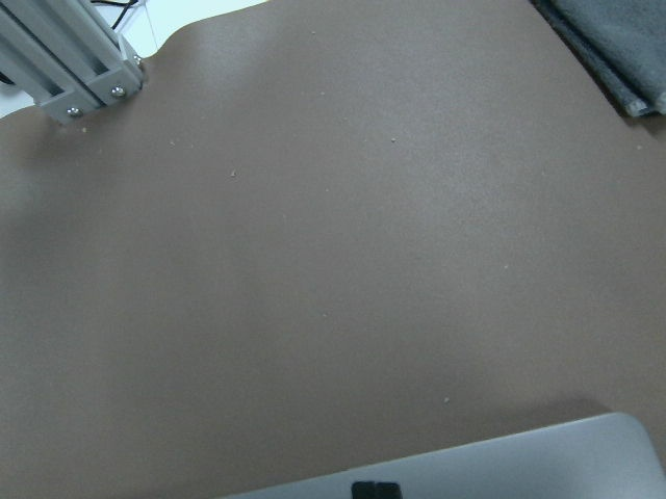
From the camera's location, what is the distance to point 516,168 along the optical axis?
0.852 feet

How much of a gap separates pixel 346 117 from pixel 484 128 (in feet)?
0.266

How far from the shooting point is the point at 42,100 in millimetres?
310

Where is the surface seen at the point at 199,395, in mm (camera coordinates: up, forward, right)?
(-77, 251, -70)

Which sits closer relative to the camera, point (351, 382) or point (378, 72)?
point (351, 382)

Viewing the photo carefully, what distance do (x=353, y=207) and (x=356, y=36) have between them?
121 millimetres

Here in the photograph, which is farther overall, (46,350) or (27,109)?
(27,109)

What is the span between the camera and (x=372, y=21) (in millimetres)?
314

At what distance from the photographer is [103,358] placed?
26.9 cm

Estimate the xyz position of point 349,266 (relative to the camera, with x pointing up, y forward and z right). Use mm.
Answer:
(-10, 259, 8)

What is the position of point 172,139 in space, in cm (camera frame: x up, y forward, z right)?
(7.0, 31.2, -10.5)

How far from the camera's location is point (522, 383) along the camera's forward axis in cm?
22.2

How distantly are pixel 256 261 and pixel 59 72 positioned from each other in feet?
0.566

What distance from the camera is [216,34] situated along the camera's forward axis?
0.335 m

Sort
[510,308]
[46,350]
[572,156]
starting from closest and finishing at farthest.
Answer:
[510,308]
[572,156]
[46,350]

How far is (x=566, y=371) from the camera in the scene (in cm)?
22.1

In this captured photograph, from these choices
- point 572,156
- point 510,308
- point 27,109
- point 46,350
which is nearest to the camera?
point 510,308

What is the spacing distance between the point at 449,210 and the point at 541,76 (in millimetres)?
98

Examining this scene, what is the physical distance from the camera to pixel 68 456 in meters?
0.254

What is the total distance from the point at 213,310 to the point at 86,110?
17.5cm

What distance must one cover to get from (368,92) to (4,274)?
25.6 centimetres

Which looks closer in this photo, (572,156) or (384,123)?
(572,156)

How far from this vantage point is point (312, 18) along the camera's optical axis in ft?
1.066
